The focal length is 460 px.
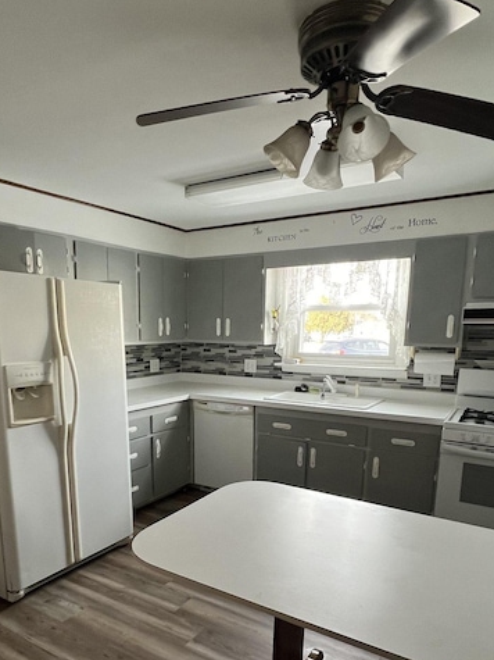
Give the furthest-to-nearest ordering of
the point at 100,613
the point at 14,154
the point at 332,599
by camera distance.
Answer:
the point at 14,154 → the point at 100,613 → the point at 332,599

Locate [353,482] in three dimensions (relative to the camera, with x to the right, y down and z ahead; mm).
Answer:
(758, 1136, 3203)

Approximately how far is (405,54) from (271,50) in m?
0.63

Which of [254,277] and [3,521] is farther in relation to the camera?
[254,277]

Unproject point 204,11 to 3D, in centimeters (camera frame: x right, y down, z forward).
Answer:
(-13, -86, 150)

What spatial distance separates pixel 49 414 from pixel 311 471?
1.92 m

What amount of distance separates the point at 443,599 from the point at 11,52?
2.07 meters

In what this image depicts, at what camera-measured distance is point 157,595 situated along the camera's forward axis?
2360 millimetres

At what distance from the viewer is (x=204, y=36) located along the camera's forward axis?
1623mm

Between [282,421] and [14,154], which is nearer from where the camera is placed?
[14,154]

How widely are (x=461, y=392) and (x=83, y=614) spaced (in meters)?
2.84

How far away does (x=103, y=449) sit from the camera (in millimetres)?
2821

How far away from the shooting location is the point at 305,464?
11.1ft

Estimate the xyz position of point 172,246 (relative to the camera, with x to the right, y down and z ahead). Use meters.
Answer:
(-0.70, -0.68, 4.41)

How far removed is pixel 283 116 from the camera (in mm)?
2126

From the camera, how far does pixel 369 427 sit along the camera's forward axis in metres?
3.20

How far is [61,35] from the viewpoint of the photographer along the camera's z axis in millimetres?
1573

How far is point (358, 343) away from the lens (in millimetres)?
3954

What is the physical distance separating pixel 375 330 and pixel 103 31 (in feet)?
9.54

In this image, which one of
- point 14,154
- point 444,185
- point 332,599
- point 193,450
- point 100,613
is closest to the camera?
point 332,599

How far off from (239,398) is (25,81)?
8.26 ft

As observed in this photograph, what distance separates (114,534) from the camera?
285 cm

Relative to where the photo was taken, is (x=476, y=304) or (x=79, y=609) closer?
(x=79, y=609)
